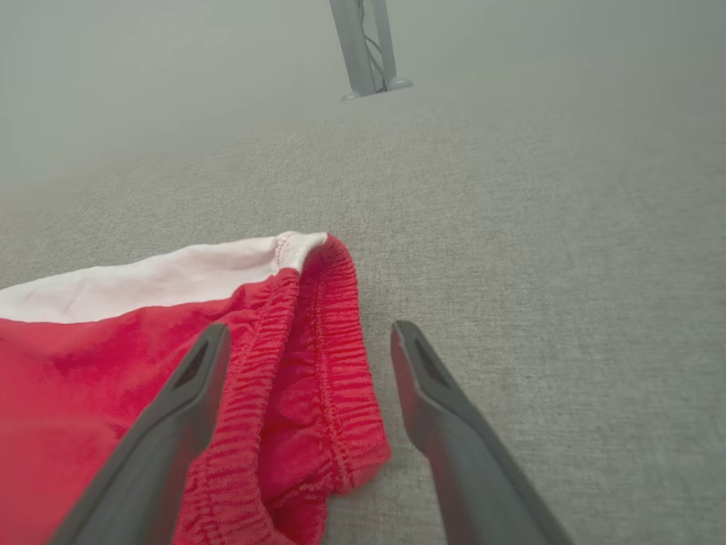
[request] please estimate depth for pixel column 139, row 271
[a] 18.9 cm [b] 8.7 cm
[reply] a
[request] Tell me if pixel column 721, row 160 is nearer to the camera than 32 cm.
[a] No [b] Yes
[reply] b
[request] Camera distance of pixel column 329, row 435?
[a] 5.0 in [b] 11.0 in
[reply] a
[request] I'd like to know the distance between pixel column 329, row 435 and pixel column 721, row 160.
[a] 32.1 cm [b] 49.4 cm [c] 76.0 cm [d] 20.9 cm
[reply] d
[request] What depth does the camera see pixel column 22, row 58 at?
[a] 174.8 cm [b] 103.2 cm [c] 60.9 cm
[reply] c
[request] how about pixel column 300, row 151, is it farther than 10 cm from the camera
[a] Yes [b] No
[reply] a
